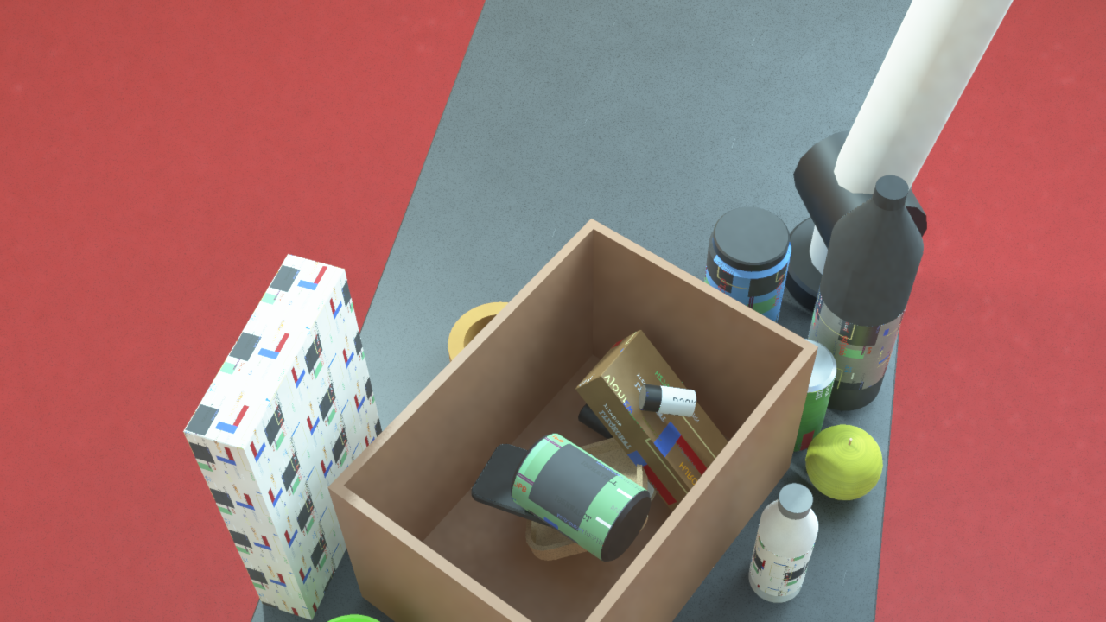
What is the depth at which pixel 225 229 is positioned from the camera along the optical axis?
2809 millimetres

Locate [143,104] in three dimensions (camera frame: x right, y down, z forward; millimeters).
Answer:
(-929, -467, 3036)

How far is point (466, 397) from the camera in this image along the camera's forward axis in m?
1.27

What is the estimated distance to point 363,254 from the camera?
276.1 cm

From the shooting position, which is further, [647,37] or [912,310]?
[912,310]

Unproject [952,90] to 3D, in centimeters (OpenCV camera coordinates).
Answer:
(38.5, -21.3, 129.1)

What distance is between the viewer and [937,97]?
1293mm

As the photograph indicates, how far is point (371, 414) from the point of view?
1333 millimetres

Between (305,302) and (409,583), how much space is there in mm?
268

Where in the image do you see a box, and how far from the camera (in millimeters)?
(648, 433), 1296 millimeters

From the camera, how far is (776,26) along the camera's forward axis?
181.9 centimetres

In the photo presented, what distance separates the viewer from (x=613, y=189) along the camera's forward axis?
164.8 cm

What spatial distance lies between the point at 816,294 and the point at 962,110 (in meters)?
1.65

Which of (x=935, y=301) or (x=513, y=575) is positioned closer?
(x=513, y=575)

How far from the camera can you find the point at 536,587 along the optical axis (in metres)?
1.33

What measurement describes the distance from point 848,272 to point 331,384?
496mm

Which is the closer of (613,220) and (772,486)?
(772,486)

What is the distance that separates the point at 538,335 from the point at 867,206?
0.34 m
